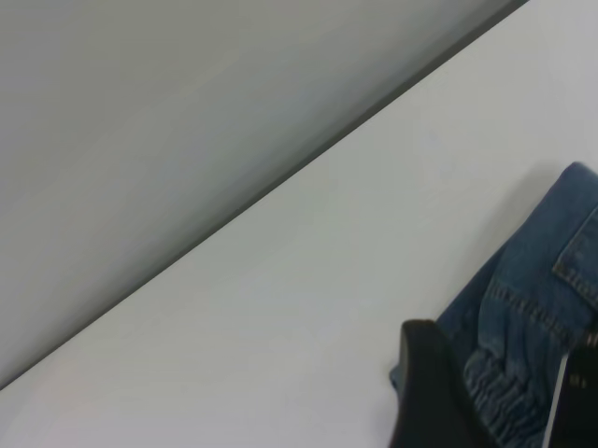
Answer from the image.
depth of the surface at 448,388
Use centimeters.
around 9.7 centimeters

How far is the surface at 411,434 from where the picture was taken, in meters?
around 0.084 meters

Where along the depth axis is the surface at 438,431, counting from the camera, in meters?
around 0.084 meters

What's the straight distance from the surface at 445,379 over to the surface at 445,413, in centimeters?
around 1.1 centimeters

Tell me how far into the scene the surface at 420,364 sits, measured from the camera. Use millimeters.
around 104 millimeters

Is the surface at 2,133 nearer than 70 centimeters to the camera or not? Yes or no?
yes

